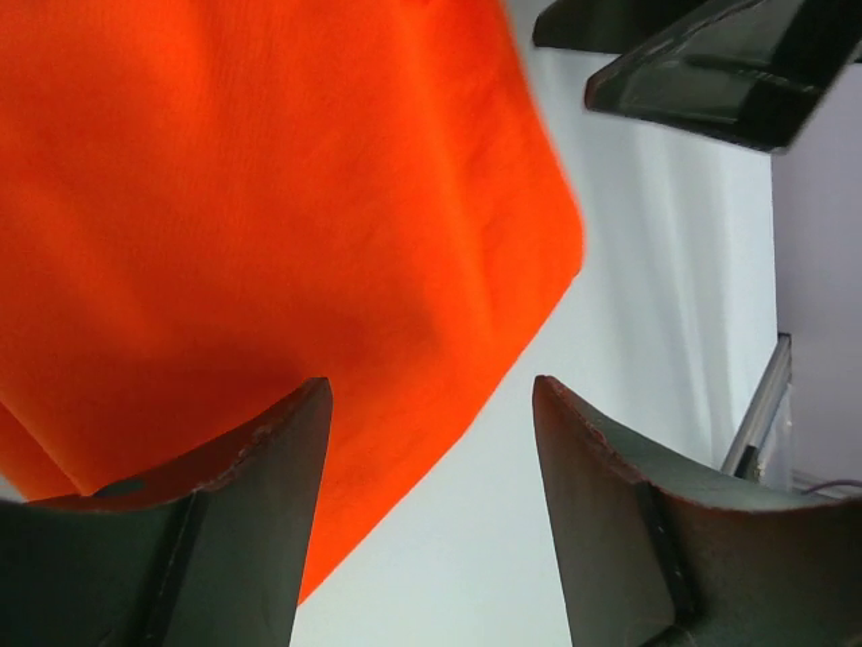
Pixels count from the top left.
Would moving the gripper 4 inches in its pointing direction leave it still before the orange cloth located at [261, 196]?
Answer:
no
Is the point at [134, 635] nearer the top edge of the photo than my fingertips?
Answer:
No.
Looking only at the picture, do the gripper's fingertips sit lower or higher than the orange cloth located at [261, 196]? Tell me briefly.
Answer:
The gripper's fingertips are lower in the picture.
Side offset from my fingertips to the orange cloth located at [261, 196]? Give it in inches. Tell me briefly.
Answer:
1.8 inches to the left, roughly.
